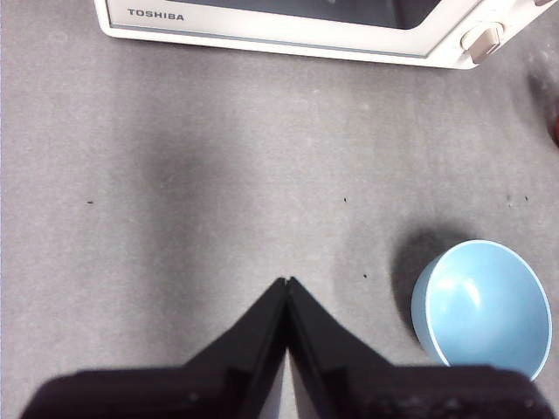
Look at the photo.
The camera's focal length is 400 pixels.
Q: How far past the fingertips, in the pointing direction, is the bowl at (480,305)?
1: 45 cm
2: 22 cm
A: 2: 22 cm
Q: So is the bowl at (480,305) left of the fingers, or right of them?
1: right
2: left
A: 1: right
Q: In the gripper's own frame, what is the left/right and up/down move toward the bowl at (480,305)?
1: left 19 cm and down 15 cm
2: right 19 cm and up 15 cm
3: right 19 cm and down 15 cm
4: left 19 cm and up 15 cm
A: 3: right 19 cm and down 15 cm
